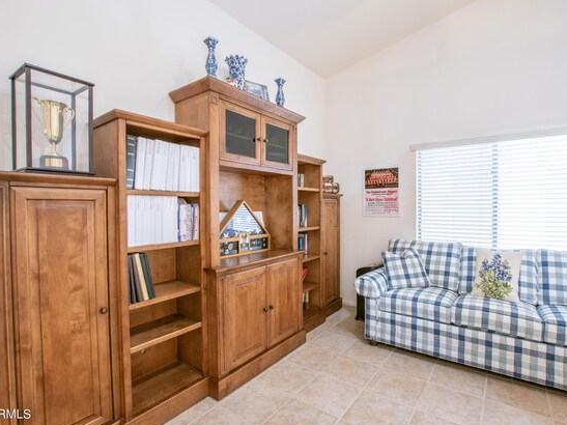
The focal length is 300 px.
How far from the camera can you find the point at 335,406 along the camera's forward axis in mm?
1998

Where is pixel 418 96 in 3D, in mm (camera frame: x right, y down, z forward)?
(1605, -1374, 3536)

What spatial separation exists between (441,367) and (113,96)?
127 inches

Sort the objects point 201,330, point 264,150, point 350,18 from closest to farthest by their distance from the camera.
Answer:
point 201,330 < point 264,150 < point 350,18

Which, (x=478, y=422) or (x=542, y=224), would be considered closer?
(x=478, y=422)

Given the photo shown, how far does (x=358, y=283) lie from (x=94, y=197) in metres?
2.28

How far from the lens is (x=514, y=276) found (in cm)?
262

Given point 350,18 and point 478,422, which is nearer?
point 478,422

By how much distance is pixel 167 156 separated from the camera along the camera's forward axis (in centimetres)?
193

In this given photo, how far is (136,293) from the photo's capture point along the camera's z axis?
1.77m

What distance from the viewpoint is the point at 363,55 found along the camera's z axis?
3806 mm

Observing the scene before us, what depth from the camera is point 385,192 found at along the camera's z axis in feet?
12.3

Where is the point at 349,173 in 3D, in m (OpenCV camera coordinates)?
(0.90, -0.52, 4.03)

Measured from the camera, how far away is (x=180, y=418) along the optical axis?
6.23 feet

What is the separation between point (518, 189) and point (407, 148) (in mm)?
1195

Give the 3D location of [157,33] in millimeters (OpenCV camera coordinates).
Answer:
(-923, -1307, 2205)

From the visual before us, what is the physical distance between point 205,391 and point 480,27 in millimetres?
4295

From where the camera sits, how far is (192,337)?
2207mm

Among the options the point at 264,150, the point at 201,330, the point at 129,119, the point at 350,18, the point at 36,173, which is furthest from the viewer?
the point at 350,18

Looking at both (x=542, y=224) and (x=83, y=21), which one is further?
(x=542, y=224)

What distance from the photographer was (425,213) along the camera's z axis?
3.53 meters

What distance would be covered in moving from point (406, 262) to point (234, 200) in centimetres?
185

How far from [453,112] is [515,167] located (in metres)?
0.87
